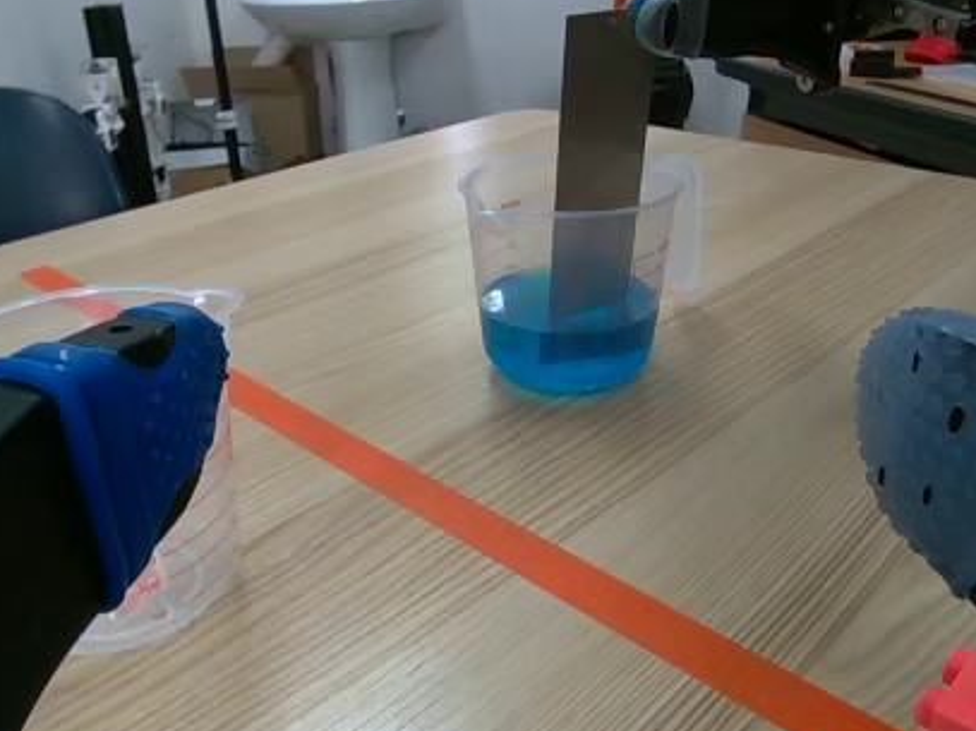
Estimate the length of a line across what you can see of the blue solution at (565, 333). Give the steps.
Real size ≈ 7.4 cm
Edges: (483, 327), (653, 341)
Apparent size = √((653 − 483)² + (341 − 327)²) = 171 px
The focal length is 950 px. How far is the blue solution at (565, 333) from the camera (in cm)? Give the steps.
Depth = focal length × real size / apparent size = 950 × 7.4 / 171 = 41.1 cm
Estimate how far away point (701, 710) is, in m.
0.25
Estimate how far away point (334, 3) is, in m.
2.32
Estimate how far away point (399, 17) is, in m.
2.41
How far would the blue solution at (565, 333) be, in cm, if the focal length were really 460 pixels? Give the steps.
Depth = focal length × real size / apparent size = 460 × 7.4 / 171 = 19.9 cm
